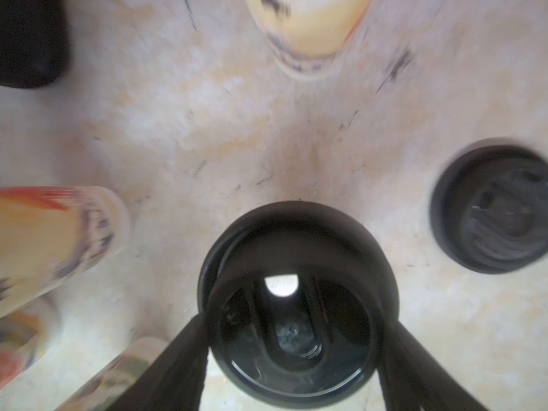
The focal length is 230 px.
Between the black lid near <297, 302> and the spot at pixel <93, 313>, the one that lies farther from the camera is the spot at pixel <93, 313>.
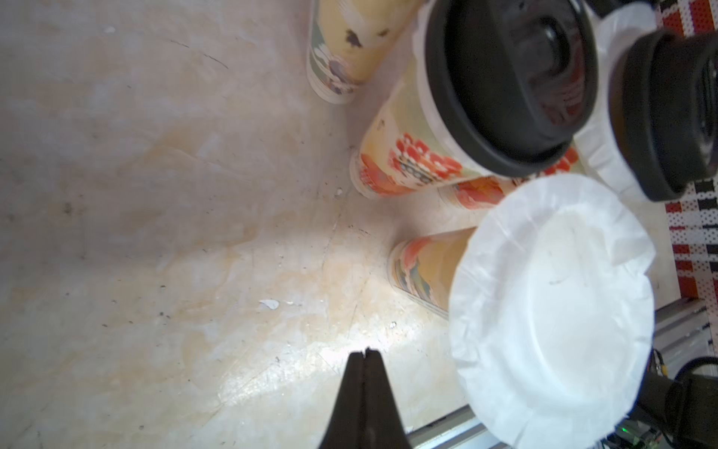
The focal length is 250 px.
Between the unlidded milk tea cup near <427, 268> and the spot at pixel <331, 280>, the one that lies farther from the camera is the spot at pixel <331, 280>.
